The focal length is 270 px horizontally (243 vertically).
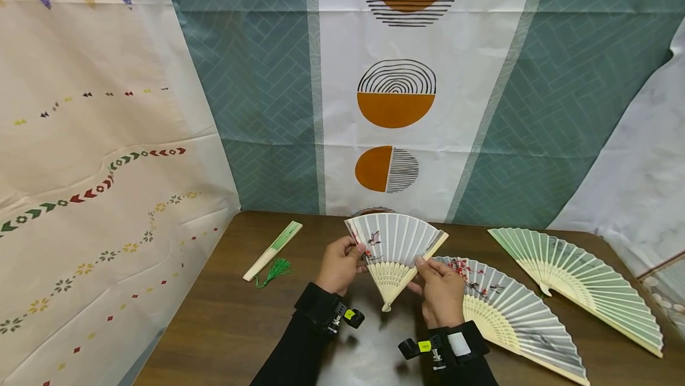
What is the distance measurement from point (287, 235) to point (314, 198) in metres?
0.131

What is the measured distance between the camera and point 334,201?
0.745 meters

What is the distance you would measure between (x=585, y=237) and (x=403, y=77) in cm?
65.9

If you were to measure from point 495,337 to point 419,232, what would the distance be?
252mm

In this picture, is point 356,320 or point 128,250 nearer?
point 356,320

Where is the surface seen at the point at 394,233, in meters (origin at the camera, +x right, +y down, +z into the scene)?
(0.102, 0.088, 0.528)

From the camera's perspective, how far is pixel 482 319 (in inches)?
21.11

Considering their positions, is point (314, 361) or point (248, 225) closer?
point (314, 361)

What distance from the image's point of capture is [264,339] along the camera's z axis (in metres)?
0.527

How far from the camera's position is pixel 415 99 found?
0.549 metres

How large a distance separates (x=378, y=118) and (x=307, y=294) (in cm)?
40.6

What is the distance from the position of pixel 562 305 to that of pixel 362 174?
519 mm

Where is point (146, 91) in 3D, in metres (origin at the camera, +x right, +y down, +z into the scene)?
(-0.370, -0.211, 0.513)

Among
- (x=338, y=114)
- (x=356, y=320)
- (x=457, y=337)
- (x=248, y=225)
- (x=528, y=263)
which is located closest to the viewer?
(x=457, y=337)

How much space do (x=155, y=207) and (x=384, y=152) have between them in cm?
57.3

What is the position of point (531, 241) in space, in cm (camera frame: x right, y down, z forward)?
(47.5, 13.6, 69.1)

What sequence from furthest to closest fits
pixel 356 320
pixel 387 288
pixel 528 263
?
pixel 528 263, pixel 387 288, pixel 356 320

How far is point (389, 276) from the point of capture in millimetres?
516

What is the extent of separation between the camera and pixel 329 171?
68.0 centimetres

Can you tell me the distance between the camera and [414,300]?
57.3cm

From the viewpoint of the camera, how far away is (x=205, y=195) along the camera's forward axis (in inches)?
28.94

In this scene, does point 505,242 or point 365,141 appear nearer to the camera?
point 365,141

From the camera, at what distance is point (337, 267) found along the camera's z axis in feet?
1.519
